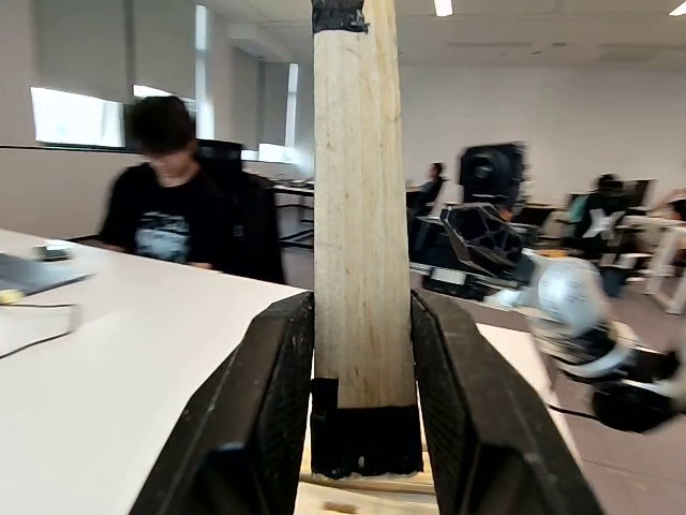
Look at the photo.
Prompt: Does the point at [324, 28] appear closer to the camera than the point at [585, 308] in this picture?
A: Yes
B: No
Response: A

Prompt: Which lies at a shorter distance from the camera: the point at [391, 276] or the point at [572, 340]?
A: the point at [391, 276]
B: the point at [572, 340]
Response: A

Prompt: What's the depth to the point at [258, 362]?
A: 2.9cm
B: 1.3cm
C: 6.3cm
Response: C

